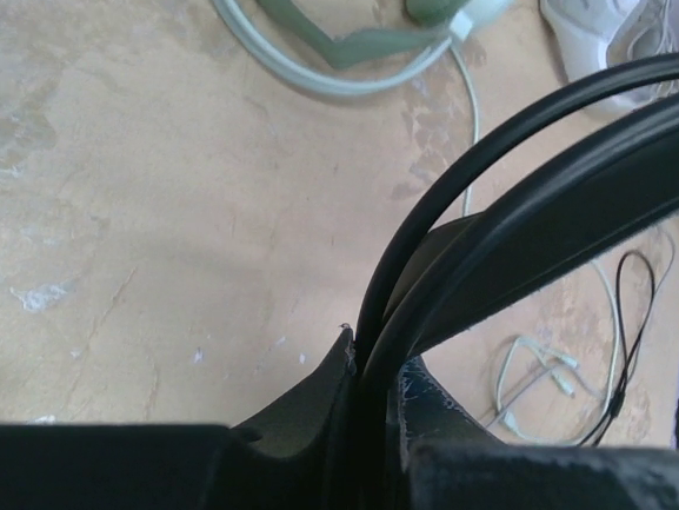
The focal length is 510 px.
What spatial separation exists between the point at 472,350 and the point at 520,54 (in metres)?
0.29

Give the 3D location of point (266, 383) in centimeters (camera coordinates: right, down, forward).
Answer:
(-4.7, 8.6, 34.8)

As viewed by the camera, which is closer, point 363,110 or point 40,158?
point 40,158

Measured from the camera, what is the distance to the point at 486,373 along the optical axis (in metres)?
0.46

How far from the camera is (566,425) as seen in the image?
534mm

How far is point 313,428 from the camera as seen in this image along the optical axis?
0.08 meters

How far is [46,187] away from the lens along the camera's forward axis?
0.28 metres

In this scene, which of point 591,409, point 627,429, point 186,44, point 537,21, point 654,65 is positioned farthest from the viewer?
point 627,429

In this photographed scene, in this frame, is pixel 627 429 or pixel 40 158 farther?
pixel 627 429

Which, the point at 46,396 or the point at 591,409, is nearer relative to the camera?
the point at 46,396

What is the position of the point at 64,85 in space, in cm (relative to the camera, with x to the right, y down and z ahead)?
(-14.2, -8.8, 28.4)

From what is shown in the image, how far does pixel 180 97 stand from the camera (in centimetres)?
31.4

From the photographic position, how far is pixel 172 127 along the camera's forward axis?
12.27 inches

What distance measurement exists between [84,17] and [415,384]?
282mm

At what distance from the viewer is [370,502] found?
4.22 inches

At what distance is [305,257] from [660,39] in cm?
49.3

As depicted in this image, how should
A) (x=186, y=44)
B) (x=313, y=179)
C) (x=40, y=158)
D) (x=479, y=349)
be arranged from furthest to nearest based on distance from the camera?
(x=479, y=349)
(x=313, y=179)
(x=186, y=44)
(x=40, y=158)

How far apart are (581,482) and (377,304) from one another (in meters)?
0.09

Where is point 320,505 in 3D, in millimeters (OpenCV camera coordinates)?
(-3, 39, 78)

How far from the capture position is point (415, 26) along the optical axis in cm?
40.1

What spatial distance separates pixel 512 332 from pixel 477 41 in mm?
275

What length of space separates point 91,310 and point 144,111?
0.376 ft

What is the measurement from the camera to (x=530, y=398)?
1.628ft
